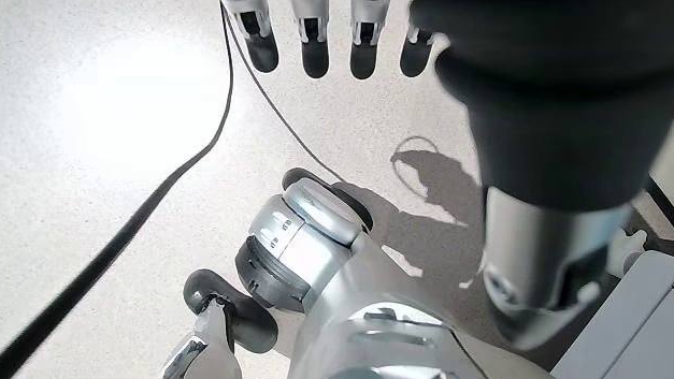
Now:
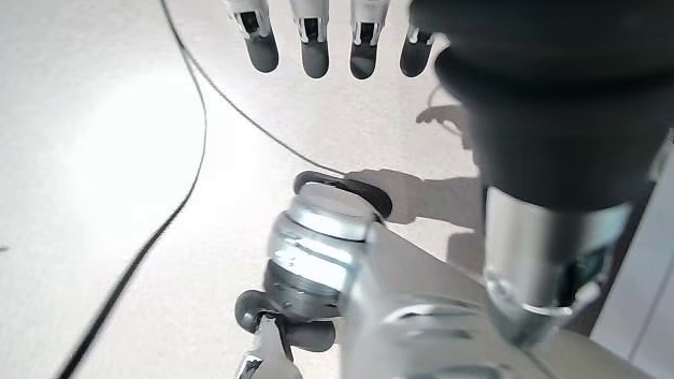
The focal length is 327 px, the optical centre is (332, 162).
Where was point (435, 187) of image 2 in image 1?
[417, 223]
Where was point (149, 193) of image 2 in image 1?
[138, 143]
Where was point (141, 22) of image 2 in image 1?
out of view
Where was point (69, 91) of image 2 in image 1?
[93, 18]
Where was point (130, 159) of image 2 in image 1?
[131, 103]
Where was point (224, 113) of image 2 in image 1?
[238, 88]
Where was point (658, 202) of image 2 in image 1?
[619, 299]
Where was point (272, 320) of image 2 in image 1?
[221, 306]
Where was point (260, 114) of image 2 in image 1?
[272, 101]
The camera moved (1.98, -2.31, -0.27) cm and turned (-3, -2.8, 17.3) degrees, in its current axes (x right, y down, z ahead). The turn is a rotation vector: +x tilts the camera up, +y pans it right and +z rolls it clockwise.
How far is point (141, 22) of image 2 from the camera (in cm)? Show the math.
Match in image 1: out of view, so can't triangulate
Estimated depth ≈ 58.9 cm
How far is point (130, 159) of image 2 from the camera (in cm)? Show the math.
Match in image 1: (131, 103)
Lens distortion: small
Without the rotation = (131, 103) rotated by (3, 2.8, -17.3) degrees = (140, 146)
Parallax in y = 146 - 159 = -13 px
Pixels from centre = 146 - 162 = -16 px
Depth = (focal length · move down - pixels from centre · move ahead) / parallax = (327 · (-2.31) - (-16) · (-0.27)) / (-13) = (-755.37 - 4.32) / (-13) = -759.69 / (-13) = 58.4 cm
